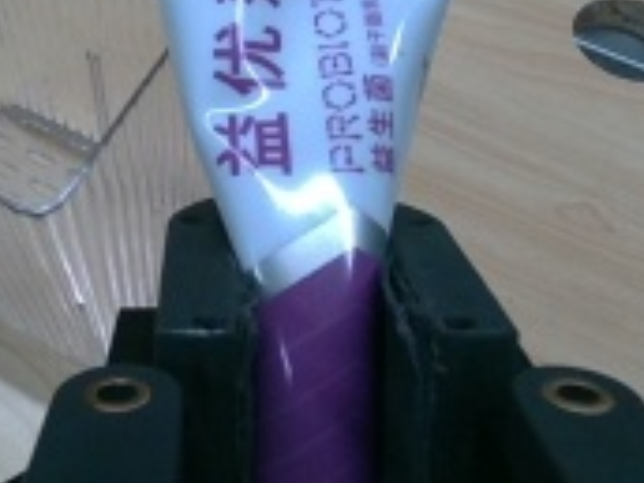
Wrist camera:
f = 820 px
Q: Report the point-to-point distance between the surface at column 248, row 312 and the surface at column 282, row 16. Use centimetres.
A: 3.1
Q: Which of the surface at column 630, row 241 and the surface at column 121, row 222 is the camera farther from?
A: surface at column 630, row 241
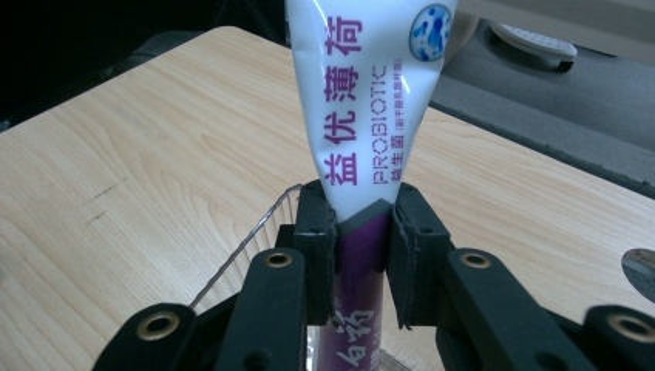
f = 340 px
Q: Report the point-to-point distance between the surface at column 67, row 144 and the surface at column 573, row 280. Use centimetres.
A: 45.3
Q: Which of the surface at column 573, row 280 and the surface at column 578, row 104 is the camera farther from?
A: surface at column 578, row 104
